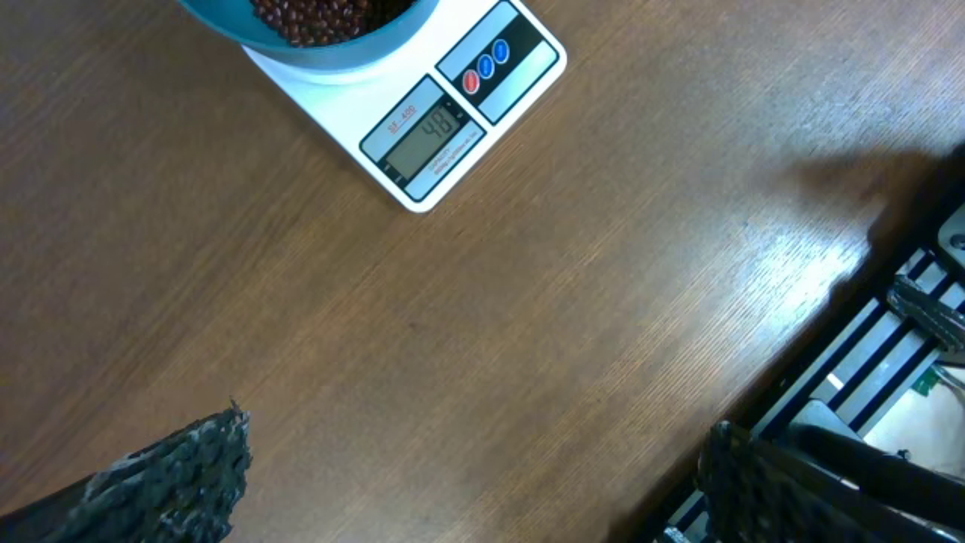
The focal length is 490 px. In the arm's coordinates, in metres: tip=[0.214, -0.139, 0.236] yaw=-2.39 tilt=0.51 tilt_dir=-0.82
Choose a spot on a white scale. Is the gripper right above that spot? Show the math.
White scale: pixel (416, 119)
Where the gripper would land: (481, 339)
Error right in the picture: about -0.044 m
Error up in the picture: about 0.146 m
Picture right, in the arm's axes = (cos(yaw), sin(yaw)) = (cos(-2.39), sin(-2.39)) = (-0.731, -0.683)
Picture up, in the arm's axes = (-sin(yaw), cos(yaw)) = (0.683, -0.731)
Move = error right * picture right + error up * picture up = -0.044 * (-0.731, -0.683) + 0.146 * (0.683, -0.731) = (0.132, -0.077) m
Target = tip + move = (0.214, -0.139) + (0.132, -0.077) = (0.346, -0.216) m
Distance to move = sqrt(0.132^2 + (-0.077)^2) = 0.153 m
Lined up (within 0.02 m)? 0.153 >= 0.02, so no
